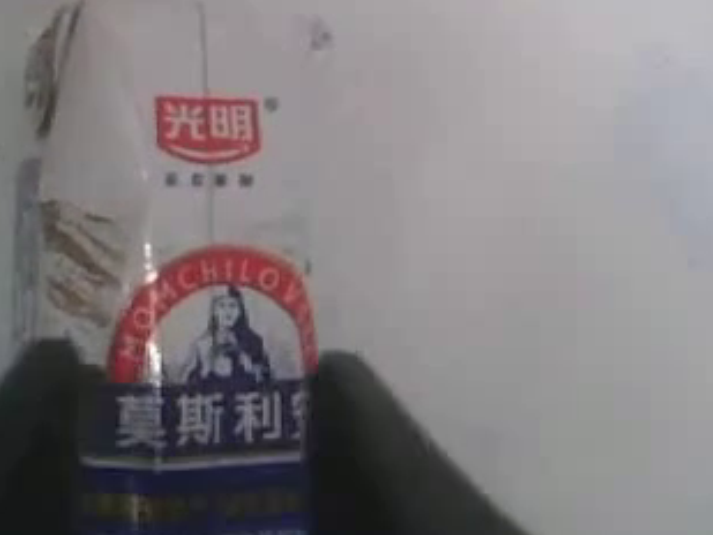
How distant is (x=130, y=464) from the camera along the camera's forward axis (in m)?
0.109

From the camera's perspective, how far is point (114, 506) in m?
0.109

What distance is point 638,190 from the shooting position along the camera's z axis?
26.2 cm

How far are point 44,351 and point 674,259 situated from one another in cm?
18.3

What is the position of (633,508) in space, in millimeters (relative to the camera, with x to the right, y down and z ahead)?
(56, 49, 254)

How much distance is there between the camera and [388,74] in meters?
0.235

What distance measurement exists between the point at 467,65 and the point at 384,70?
0.020m

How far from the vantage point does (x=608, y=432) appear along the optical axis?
0.828 ft

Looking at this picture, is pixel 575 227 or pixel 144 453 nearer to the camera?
pixel 144 453

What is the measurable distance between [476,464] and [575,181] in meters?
0.065

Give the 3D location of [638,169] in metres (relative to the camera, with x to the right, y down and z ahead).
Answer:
(0.062, -0.022, 0.263)

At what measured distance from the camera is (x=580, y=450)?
0.249 m

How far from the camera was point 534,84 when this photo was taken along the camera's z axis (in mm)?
252

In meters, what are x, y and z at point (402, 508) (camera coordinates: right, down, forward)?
(0.003, 0.018, 0.092)

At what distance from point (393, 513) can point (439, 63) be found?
16.3cm

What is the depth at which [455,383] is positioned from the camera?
237 millimetres

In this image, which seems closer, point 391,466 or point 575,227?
point 391,466

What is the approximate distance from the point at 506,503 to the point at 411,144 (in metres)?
0.074

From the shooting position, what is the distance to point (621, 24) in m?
0.264

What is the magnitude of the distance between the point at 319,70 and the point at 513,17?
0.049 meters
